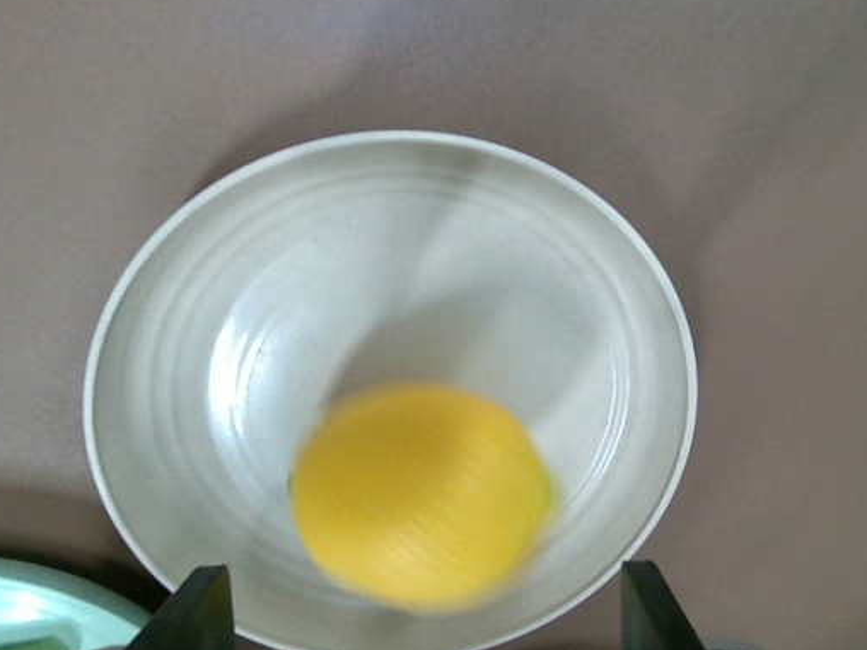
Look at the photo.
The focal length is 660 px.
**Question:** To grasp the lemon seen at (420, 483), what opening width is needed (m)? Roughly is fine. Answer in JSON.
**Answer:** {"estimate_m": 0.08}

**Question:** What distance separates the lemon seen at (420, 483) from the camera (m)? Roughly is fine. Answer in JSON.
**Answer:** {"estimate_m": 0.20}

